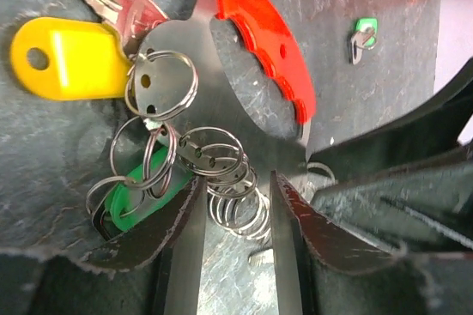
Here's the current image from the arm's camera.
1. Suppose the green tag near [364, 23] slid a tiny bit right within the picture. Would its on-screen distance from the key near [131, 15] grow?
yes
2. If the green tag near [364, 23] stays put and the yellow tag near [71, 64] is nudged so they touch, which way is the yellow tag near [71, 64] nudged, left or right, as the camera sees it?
right
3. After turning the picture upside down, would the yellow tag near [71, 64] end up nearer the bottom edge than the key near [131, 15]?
no
